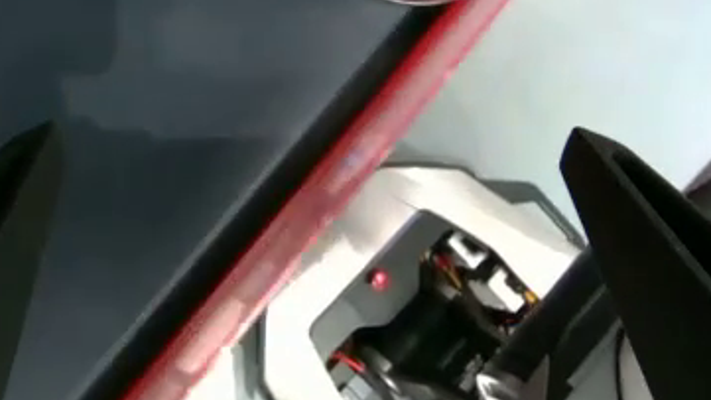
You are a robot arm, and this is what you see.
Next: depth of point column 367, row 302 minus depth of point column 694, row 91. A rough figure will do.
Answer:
-414 mm
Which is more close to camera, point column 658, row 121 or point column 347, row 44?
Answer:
point column 347, row 44
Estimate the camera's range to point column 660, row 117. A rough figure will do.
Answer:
1376 mm
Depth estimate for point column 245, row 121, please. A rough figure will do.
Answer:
184 mm
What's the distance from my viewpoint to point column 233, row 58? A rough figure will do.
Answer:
184 mm
